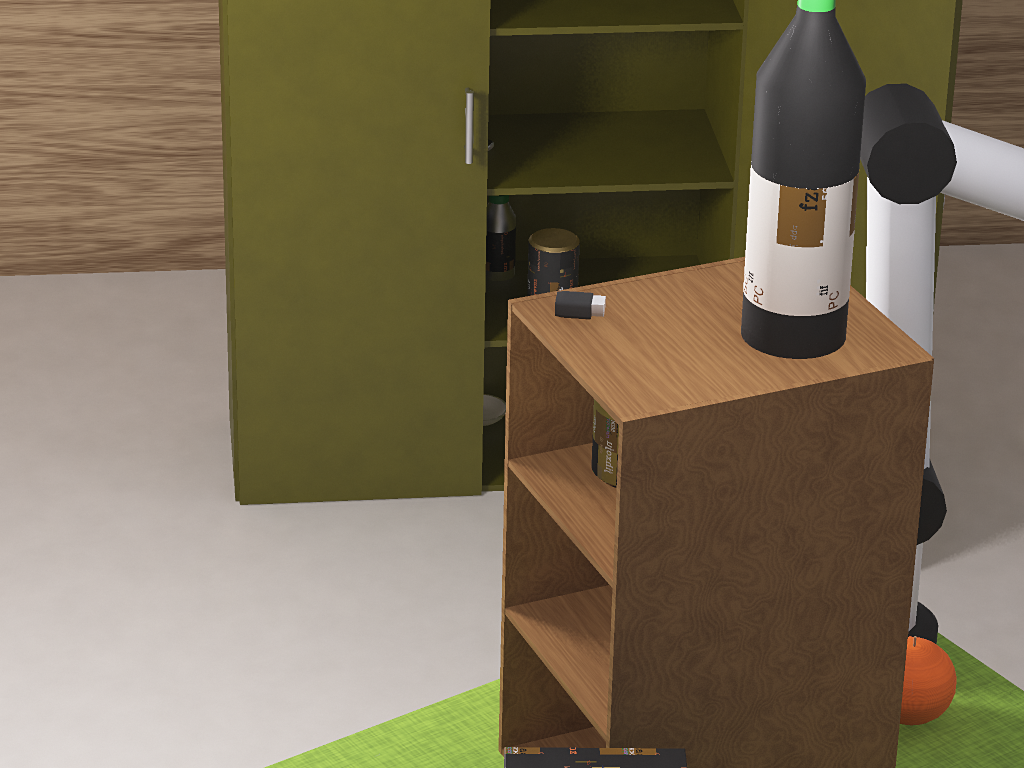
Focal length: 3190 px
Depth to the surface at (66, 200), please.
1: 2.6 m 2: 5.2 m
2
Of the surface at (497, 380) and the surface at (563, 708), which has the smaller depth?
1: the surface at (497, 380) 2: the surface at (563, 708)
2
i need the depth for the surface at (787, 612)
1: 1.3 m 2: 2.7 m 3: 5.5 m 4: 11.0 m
2
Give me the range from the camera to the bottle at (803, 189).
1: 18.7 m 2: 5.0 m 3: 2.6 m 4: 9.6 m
3
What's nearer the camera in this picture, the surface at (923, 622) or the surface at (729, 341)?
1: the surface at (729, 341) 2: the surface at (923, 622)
1
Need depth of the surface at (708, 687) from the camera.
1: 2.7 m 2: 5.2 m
1
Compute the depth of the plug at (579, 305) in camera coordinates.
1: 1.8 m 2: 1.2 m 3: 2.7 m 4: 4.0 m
3
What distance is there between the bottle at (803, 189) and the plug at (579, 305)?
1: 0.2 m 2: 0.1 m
1
